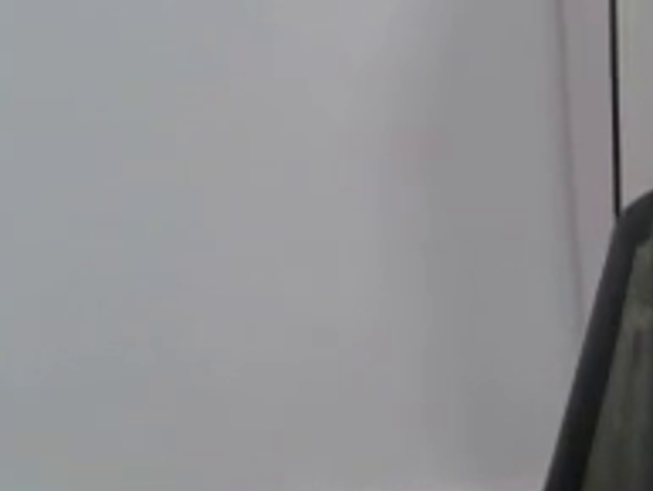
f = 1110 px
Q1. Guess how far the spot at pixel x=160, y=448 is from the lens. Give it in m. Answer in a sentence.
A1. Measured from the camera, the spot at pixel x=160, y=448 is 0.727 m away.

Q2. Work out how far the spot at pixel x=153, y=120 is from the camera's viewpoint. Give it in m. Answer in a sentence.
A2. The distance between the lens and the spot at pixel x=153, y=120 is 0.572 m.

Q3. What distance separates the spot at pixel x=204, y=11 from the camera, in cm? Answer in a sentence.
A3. From where the picture was taken, the spot at pixel x=204, y=11 is about 53.0 cm away.

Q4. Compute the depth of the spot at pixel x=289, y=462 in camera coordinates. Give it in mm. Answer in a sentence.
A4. In camera coordinates, the spot at pixel x=289, y=462 has a depth of 724 mm.

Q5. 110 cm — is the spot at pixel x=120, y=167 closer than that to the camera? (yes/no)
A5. yes

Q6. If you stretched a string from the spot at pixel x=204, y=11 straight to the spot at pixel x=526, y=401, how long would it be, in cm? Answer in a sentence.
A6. The spot at pixel x=204, y=11 and the spot at pixel x=526, y=401 sit about 29.5 cm from each other.

